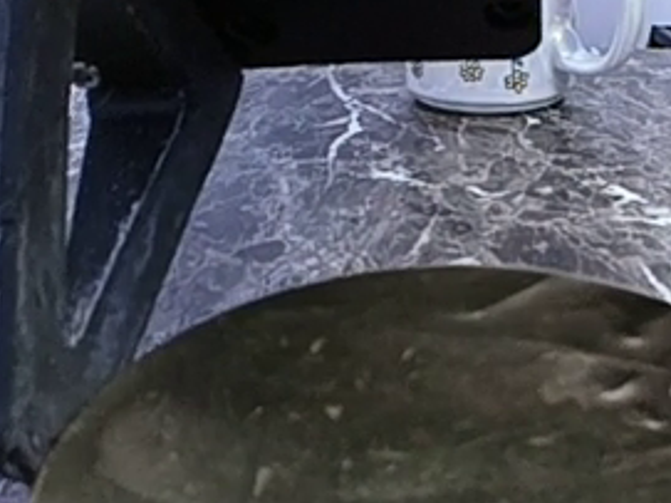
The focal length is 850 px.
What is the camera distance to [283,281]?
0.26m

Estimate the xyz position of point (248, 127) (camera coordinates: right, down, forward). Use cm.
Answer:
(-4.3, -6.1, 41.5)

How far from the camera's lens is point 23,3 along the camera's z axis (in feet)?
0.27

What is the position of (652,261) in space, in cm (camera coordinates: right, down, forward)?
(10.0, 0.3, 25.6)

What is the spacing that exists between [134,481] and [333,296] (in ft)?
0.11

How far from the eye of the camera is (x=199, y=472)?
0.08m

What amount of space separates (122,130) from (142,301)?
28 millimetres

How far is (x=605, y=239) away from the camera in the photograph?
27.2 cm

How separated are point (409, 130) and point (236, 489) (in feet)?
1.07

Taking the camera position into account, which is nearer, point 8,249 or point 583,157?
point 8,249

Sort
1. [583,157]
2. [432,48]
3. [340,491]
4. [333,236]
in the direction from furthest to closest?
1. [583,157]
2. [333,236]
3. [432,48]
4. [340,491]

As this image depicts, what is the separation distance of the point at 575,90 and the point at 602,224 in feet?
0.58

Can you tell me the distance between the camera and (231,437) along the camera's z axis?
0.08m

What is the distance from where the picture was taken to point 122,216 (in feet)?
0.36

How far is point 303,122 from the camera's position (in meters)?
0.41

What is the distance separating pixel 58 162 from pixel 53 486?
35mm

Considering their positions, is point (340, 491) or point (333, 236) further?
point (333, 236)

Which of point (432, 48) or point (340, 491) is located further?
point (432, 48)

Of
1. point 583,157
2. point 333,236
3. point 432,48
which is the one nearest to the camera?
point 432,48

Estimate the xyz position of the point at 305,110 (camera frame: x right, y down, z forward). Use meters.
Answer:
(-0.016, -0.072, 0.430)

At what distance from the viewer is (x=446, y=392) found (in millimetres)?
84

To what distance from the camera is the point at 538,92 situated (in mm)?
397

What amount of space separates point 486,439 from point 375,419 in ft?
0.04
